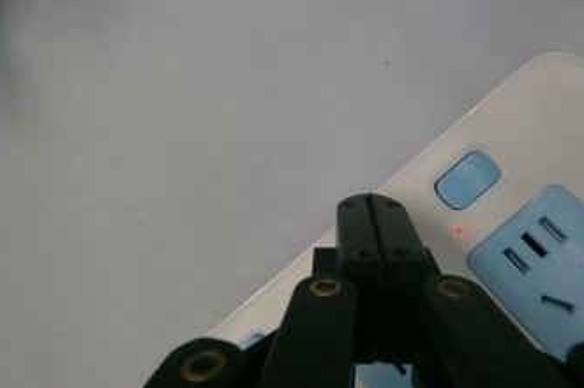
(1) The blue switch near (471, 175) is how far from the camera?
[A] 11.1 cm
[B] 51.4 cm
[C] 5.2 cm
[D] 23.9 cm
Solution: [A] 11.1 cm
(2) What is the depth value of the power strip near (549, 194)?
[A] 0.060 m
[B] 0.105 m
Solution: [B] 0.105 m
